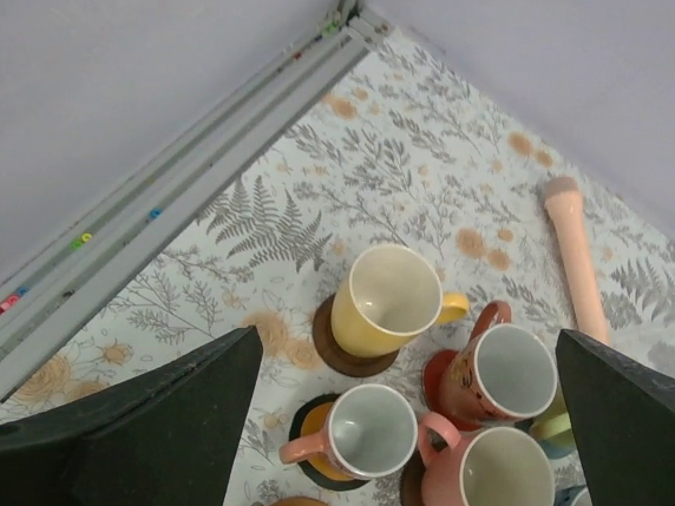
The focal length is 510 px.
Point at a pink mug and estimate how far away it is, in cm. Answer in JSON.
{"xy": [490, 474], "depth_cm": 45.1}
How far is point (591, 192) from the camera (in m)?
0.736
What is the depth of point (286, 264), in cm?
50.0
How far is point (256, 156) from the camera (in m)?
0.550
